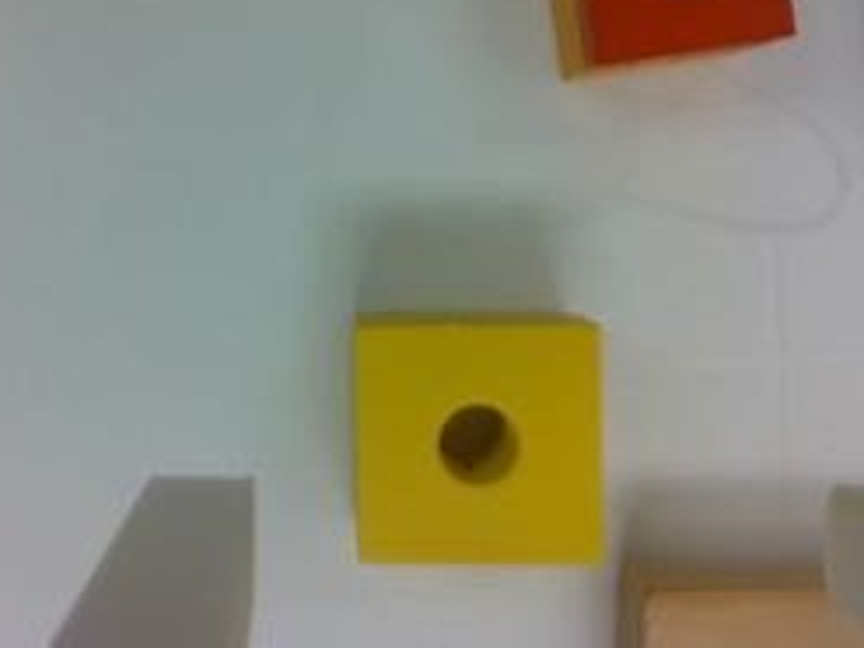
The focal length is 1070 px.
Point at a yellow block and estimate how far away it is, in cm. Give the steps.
Pixel: (477, 408)
Edges: (480, 316), (480, 562)
Span in the image = 562 - 316 = 246 px
Real span ~ 5.0 cm
Distance from the camera = focal length * real span / span in the image = 1070 * 5.0 / 246 = 21.7 cm
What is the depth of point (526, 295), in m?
0.246
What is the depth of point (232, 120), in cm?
24.5
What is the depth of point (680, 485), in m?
0.248
